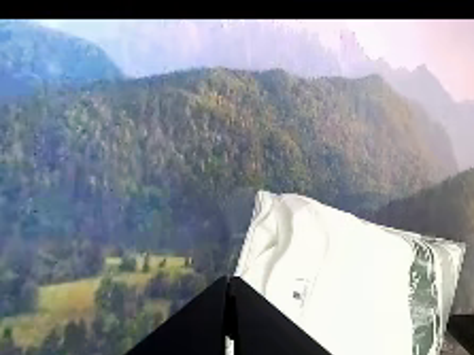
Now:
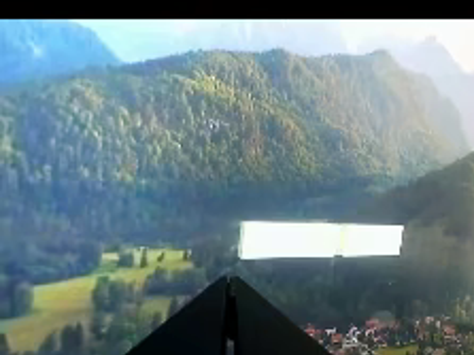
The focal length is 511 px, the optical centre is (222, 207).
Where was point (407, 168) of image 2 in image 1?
[399, 188]
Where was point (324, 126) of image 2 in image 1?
[320, 144]
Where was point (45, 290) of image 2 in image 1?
[50, 289]
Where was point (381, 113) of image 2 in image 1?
[375, 134]
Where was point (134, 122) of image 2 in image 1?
[140, 133]
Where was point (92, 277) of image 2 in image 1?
[95, 279]
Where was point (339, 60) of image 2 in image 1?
[335, 82]
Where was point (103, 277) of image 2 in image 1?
[106, 280]
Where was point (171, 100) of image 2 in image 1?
[175, 114]
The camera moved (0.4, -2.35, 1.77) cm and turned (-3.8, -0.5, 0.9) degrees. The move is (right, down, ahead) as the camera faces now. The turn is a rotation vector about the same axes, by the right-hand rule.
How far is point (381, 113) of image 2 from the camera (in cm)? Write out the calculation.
Match in image 1: (375, 134)
Lens distortion: small
With the camera's turn undone = (375, 134) rotated by (3.8, 0.5, -0.9) degrees = (380, 96)
Parallax in y = 96 - 113 = -17 px
Pixels from centre = 96 - 207 = -111 px
Depth = (focal length · move down - pixels from centre · move ahead) / parallax = (511 · (-2.35) - (-111) · 1.77) / (-17) = (-1200.85 - (-196.47)) / (-17) = -1004.38 / (-17) = 59.1 cm
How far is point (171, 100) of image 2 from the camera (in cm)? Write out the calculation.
Match in image 1: (175, 114)
Lens distortion: small
With the camera's turn undone = (175, 114) rotated by (3.8, 0.5, -0.9) degrees = (177, 79)
Parallax in y = 79 - 100 = -21 px
Pixels from centre = 79 - 207 = -128 px
Depth = (focal length · move down - pixels from centre · move ahead) / parallax = (511 · (-2.35) - (-128) · 1.77) / (-21) = (-1200.85 - (-226.56)) / (-21) = -974.29 / (-21) = 46.4 cm
